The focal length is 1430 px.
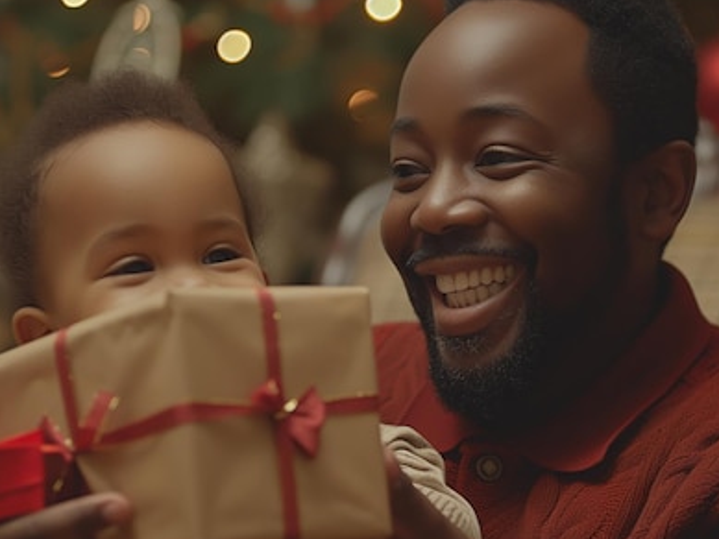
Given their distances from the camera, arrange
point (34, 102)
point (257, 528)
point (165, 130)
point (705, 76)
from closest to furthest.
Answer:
point (257, 528) < point (165, 130) < point (705, 76) < point (34, 102)

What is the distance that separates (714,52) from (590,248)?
130 centimetres

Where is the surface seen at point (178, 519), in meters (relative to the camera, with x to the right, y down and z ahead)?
(-0.10, 0.14, 0.80)

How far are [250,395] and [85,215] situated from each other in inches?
10.9

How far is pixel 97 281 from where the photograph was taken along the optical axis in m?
1.03

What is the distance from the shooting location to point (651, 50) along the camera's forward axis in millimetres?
1224

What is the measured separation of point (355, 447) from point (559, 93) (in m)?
0.44

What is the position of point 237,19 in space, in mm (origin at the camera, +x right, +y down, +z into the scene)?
(-223, -458, 2630)

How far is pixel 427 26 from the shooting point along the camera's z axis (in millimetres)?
2515

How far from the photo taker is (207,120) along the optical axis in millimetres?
1229

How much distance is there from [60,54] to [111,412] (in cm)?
207

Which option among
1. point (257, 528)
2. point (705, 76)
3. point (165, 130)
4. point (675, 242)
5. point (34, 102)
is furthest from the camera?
point (34, 102)

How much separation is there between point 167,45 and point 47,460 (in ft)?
5.07

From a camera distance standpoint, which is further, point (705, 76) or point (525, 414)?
point (705, 76)

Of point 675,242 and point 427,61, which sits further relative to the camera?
point 675,242

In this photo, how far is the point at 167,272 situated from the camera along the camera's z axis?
102cm

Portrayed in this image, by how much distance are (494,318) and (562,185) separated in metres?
0.12

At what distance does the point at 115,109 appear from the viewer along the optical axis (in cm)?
116

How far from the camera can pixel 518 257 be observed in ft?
3.80

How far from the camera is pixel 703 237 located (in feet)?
5.56

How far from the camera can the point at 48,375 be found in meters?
0.87

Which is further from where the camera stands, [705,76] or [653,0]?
[705,76]

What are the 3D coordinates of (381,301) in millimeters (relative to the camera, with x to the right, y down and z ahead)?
(28, 40, 1782)
